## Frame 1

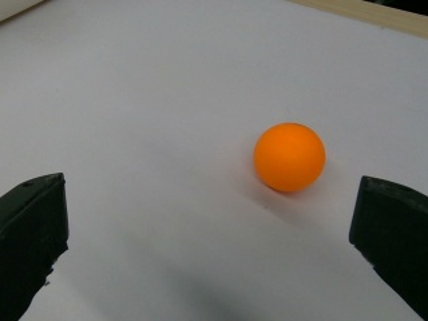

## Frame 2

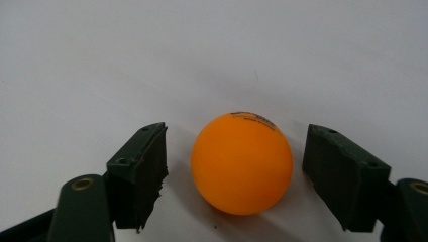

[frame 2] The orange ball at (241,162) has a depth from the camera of 77 mm.
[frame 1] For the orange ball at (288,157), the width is 39 mm.
